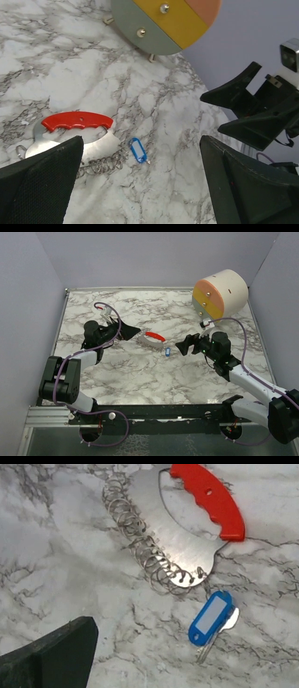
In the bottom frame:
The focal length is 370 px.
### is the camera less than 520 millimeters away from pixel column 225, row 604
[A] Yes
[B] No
[A] Yes

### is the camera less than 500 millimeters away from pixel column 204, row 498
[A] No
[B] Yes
[B] Yes

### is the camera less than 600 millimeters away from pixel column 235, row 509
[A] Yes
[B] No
[A] Yes

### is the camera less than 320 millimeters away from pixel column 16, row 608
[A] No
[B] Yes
[A] No

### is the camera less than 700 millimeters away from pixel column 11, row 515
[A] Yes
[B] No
[A] Yes

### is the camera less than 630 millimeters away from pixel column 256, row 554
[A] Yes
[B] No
[A] Yes

